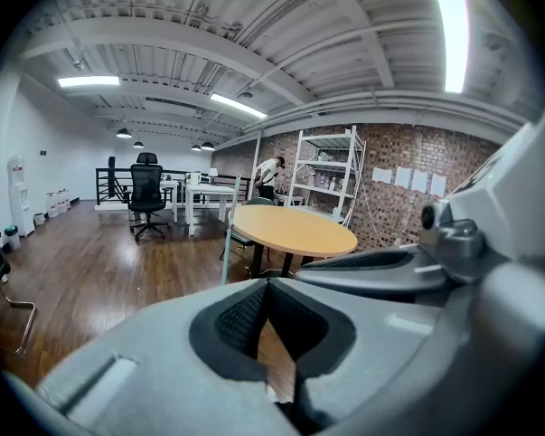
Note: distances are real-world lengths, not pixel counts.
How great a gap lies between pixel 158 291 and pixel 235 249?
1129 millimetres

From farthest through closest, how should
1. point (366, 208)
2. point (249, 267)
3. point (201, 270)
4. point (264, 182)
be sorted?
point (264, 182) → point (366, 208) → point (249, 267) → point (201, 270)

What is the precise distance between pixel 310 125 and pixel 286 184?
61.44 inches

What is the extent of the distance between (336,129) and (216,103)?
297.0cm

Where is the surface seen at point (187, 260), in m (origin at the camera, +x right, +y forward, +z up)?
(-1.021, 1.449, -0.514)

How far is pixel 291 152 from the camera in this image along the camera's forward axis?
3.220m

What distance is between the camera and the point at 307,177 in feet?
9.609

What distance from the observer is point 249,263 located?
166.1cm

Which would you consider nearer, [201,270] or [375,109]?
[201,270]

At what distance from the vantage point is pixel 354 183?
219.3 centimetres

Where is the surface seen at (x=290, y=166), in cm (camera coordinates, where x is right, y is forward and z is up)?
(45.6, 327.1, 127.8)

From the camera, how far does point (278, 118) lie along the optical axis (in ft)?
9.657

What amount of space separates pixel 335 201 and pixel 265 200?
1.583 m

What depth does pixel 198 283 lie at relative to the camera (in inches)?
45.77

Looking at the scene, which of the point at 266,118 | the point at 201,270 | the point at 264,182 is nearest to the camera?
the point at 201,270

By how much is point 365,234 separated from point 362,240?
108 millimetres

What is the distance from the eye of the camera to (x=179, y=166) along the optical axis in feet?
15.421

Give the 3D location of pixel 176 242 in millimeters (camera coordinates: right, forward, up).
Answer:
(-1383, 1714, -368)

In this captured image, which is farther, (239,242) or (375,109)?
(375,109)

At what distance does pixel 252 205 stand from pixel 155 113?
5069mm

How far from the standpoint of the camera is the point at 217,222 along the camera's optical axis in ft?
9.159

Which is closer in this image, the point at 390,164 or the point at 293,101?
the point at 390,164

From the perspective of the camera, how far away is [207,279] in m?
1.252
